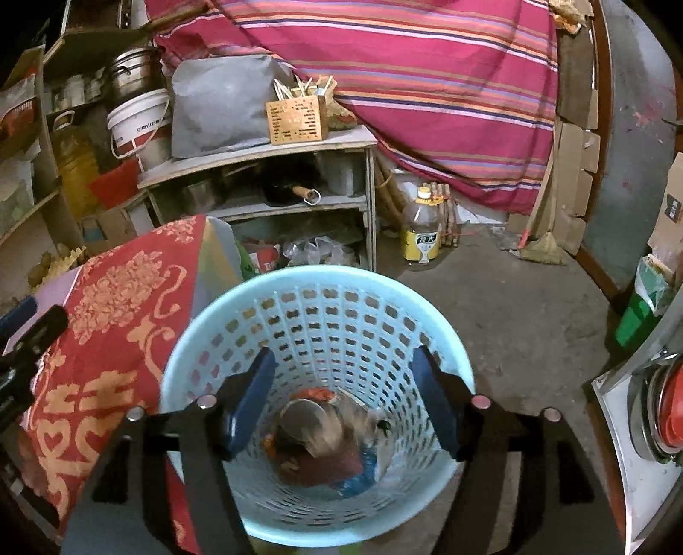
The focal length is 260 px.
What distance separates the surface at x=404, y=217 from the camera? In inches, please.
39.3 inches.
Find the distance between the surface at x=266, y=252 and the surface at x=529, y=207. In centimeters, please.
131.3 centimeters.
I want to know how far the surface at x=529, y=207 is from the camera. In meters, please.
1.100 meters.
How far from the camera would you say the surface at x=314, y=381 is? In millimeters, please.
370 millimeters.
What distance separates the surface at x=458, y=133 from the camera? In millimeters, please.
880 millimeters.
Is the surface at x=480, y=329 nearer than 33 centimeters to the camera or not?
No.
